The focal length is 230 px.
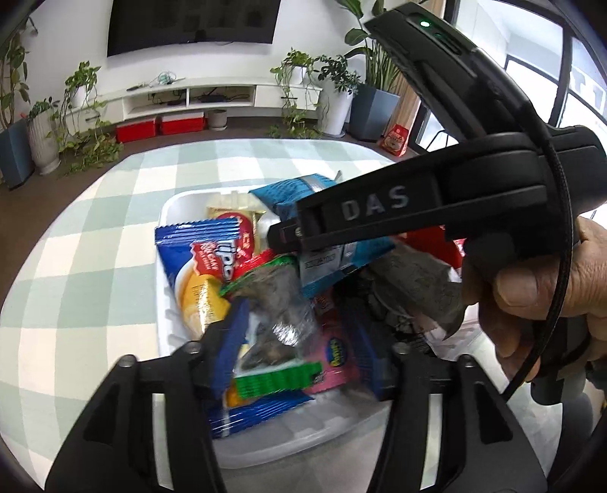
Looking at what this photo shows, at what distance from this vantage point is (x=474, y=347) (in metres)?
0.154

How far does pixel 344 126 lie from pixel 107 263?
228.9 cm

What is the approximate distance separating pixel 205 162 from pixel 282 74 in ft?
5.330

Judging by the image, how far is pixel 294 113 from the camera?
158.8 centimetres

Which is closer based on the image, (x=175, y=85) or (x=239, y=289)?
(x=239, y=289)

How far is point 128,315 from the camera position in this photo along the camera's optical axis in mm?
128

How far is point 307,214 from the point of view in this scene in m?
0.091

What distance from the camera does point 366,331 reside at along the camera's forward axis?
86 millimetres

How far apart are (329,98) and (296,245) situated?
195.9 centimetres

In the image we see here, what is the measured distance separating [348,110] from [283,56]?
29.29 inches

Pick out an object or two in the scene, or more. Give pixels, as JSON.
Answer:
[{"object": "clear green-trimmed packet", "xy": [277, 341]}]

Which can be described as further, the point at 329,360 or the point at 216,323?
the point at 329,360

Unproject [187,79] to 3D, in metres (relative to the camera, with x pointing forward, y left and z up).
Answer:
(1.336, 0.837, 1.271)

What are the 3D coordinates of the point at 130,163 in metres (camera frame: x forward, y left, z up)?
(0.255, 0.232, 0.114)

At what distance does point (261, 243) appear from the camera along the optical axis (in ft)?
0.521

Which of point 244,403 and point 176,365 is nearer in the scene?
point 176,365

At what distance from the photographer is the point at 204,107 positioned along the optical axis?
1427mm

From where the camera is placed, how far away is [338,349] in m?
0.131
